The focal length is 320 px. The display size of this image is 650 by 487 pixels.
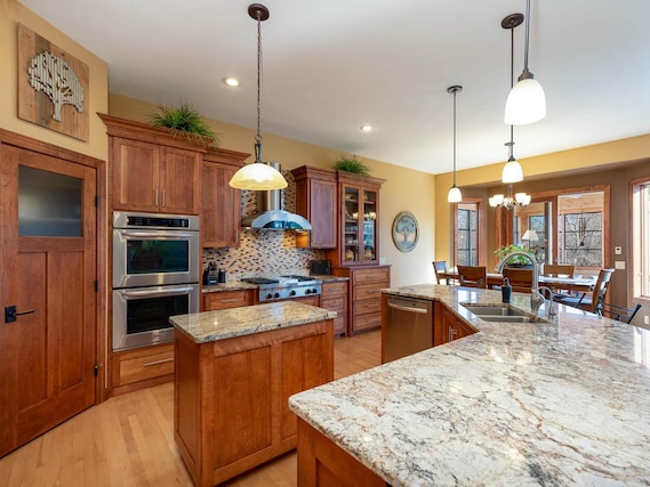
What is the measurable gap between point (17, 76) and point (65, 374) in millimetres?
2101

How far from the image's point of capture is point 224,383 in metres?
1.75

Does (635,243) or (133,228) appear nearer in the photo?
(133,228)

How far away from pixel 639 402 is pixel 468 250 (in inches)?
245

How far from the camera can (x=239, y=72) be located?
2923 mm

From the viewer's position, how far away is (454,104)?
11.3 ft

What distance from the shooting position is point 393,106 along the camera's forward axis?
11.7ft

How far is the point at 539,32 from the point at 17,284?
3.99 meters

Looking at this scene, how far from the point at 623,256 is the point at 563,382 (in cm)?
549

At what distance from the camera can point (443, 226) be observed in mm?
6769

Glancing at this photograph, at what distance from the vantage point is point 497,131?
4233 millimetres

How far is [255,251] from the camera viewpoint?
14.2 feet

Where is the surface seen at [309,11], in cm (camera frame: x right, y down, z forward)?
(-10, -154, 216)

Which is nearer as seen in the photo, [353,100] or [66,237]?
[66,237]

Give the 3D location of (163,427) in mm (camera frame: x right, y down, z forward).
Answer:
(-1172, 1345, 2428)

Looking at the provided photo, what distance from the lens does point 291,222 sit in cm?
391

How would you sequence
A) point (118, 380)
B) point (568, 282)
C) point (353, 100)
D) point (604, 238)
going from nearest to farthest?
point (118, 380) < point (353, 100) < point (568, 282) < point (604, 238)

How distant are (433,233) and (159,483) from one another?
616cm

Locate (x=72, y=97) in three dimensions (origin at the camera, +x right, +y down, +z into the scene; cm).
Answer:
(-192, -112, 257)

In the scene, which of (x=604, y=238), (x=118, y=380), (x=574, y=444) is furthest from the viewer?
(x=604, y=238)

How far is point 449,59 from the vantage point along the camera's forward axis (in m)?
2.63

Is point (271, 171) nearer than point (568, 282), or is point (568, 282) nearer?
point (271, 171)

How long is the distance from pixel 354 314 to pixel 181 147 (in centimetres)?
309
